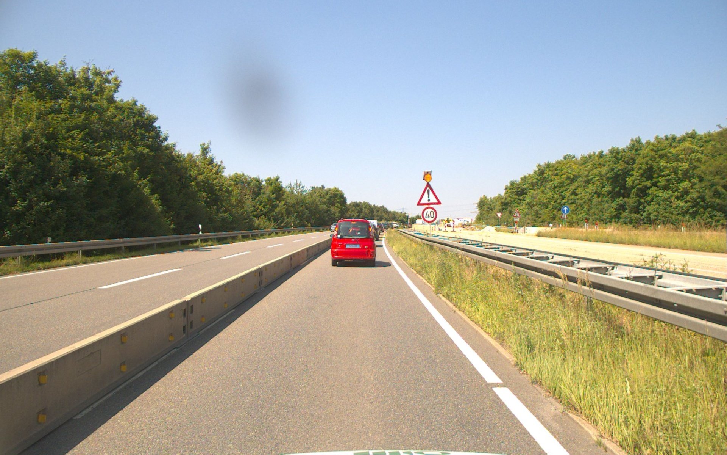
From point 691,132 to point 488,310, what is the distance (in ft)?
240

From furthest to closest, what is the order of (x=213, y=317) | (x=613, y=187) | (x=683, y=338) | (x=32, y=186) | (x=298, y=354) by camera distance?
(x=613, y=187) → (x=32, y=186) → (x=213, y=317) → (x=298, y=354) → (x=683, y=338)

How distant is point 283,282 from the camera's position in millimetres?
16004

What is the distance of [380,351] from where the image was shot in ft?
24.6

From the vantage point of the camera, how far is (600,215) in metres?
70.6

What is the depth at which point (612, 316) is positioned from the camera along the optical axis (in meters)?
7.26

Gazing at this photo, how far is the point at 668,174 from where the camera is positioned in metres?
63.7

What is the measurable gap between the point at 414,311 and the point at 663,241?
23.5 m

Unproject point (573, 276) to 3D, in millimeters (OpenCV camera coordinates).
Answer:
(2669, 663, 7997)

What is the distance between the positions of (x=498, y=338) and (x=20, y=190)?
2105cm

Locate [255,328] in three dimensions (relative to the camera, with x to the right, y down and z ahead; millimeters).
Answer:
(-1673, 1452, 8941)

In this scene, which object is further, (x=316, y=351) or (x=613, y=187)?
(x=613, y=187)

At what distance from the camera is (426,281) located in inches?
630

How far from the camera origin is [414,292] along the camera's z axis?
14.0m

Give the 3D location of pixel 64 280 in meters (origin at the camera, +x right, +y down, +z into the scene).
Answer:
(-7.96, 1.41, 15.98)

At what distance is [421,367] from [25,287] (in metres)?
11.4

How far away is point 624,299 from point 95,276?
15.0 m

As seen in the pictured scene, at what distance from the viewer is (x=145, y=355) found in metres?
6.24

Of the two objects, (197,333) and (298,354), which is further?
(197,333)

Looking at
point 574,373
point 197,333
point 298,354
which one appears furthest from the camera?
point 197,333

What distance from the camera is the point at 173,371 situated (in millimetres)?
6477

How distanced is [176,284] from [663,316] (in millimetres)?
12087

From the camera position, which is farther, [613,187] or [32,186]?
[613,187]
